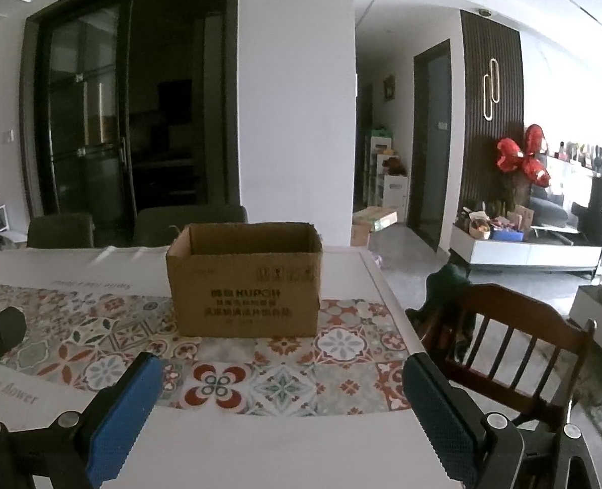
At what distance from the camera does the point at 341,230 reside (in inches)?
66.85

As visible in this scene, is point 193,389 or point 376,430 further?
point 193,389

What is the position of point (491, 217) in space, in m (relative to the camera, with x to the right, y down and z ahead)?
(1.616, -0.254, 2.274)

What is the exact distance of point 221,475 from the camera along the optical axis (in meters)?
0.251

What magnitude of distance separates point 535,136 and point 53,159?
381.3 centimetres

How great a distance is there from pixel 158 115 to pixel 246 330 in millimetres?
1612

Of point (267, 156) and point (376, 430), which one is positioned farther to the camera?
point (267, 156)

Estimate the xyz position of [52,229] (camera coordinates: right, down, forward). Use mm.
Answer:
(-918, -73, 880)

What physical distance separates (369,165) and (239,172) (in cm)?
287.4

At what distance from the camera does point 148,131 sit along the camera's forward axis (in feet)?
5.244

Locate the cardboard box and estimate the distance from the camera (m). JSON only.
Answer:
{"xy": [245, 288], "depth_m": 0.447}

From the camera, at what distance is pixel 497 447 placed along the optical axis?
0.182 feet

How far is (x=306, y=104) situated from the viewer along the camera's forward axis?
1455 mm

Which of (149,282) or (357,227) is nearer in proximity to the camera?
(149,282)

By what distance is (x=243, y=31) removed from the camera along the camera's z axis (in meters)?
1.291

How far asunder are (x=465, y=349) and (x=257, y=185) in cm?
127.1

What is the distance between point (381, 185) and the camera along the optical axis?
373.6cm

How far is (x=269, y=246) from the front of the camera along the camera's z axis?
57.8cm
